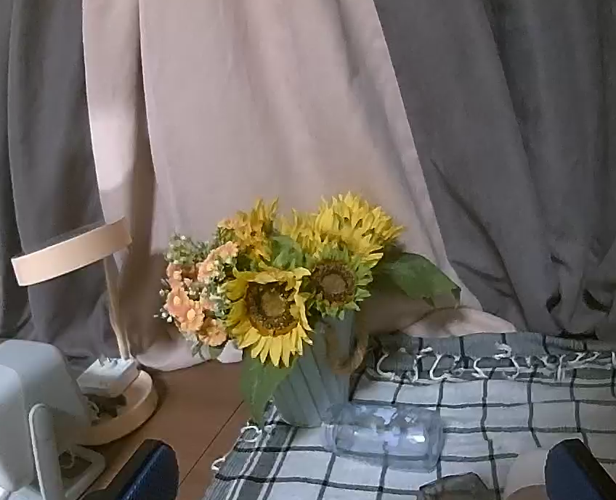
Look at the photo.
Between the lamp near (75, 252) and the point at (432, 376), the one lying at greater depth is the point at (432, 376).
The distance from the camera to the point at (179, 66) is 58.1 centimeters.
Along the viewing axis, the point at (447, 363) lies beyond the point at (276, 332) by 17.3 centimeters.
